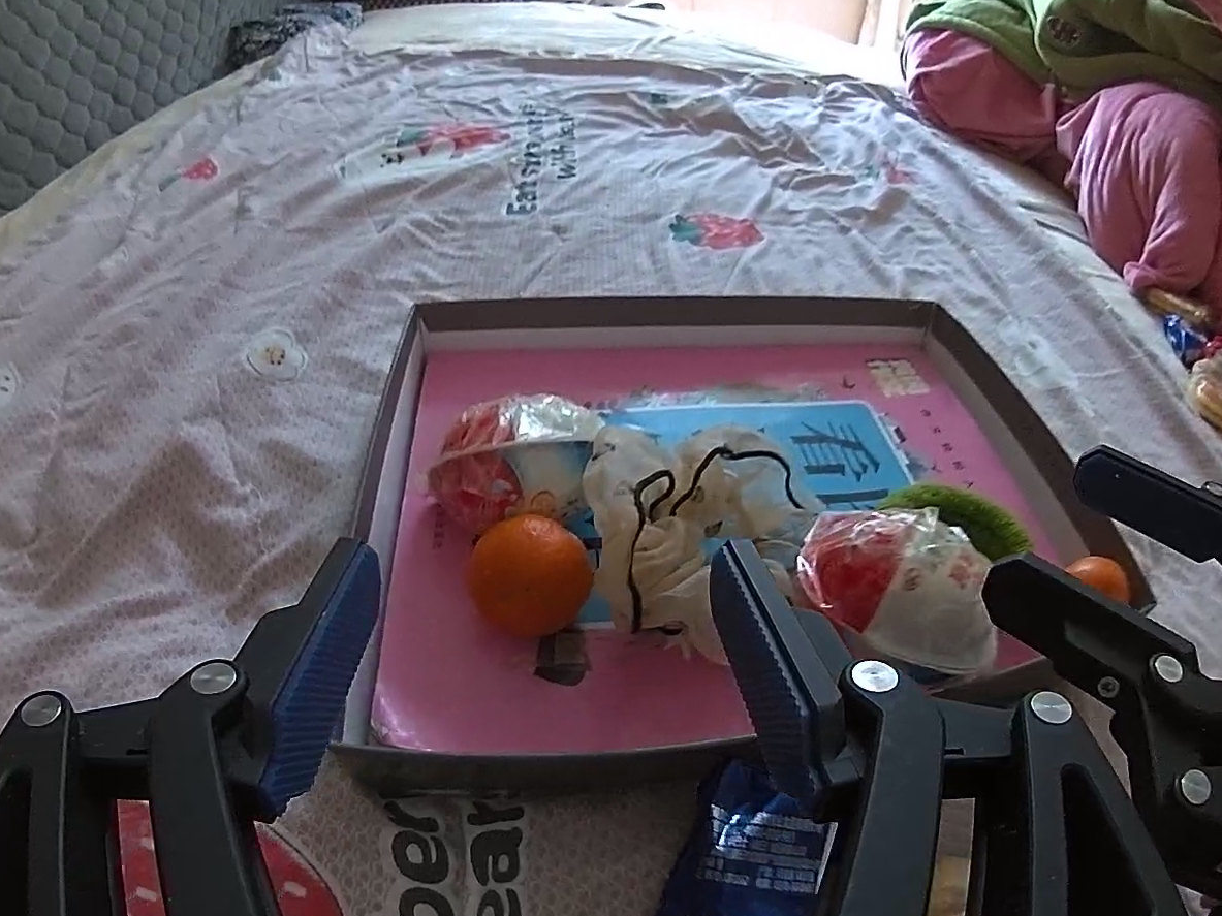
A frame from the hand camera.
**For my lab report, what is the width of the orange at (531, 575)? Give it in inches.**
That'd be about 1.6 in.

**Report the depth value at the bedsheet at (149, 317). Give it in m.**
I'd estimate 0.336 m.

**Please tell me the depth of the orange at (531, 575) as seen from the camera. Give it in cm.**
Depth: 18.9 cm.

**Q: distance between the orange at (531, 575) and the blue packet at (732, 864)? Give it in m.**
Estimated: 0.105 m.

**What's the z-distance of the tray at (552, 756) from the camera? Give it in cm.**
Somewhere near 14.3 cm.

